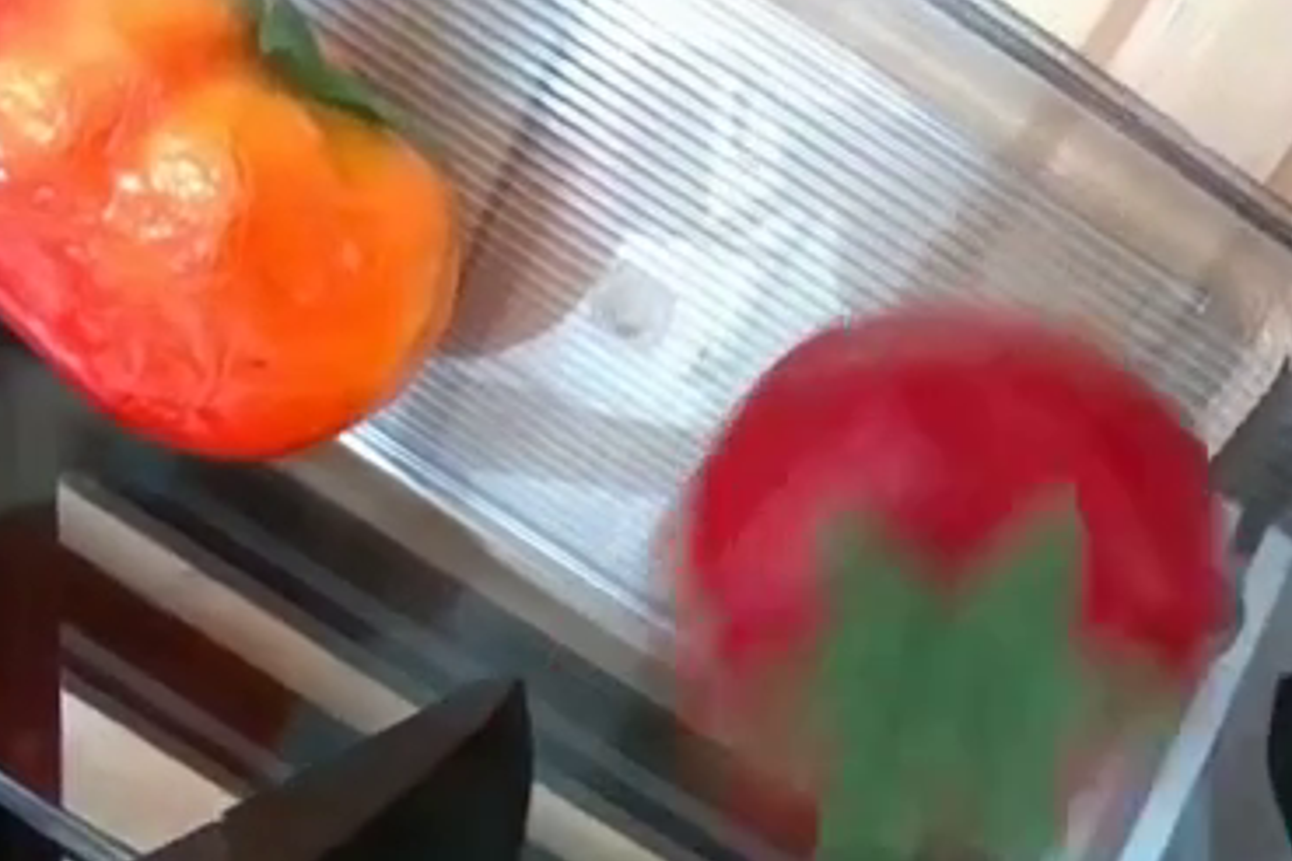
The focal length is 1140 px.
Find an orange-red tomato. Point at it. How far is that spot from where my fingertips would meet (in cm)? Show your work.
Where the fingertips would meet: at (903, 735), depth ≈ 11.0 cm
Orange-red tomato: at (187, 194), depth ≈ 15.7 cm
Forward = object depth − fingertip depth = 15.7 − 11.0 = 4.7 cm
Right of the fingertips ≈ -9.5 cm
Down from the fingertips ≈ -6.7 cm
Straight-line distance = √(forward² + right² + down²) = √(4.7² + (-9.5)² + (-6.7)²) = 12.5 cm
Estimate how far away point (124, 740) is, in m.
0.295
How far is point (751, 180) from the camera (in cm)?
20.8
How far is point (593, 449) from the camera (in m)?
0.238
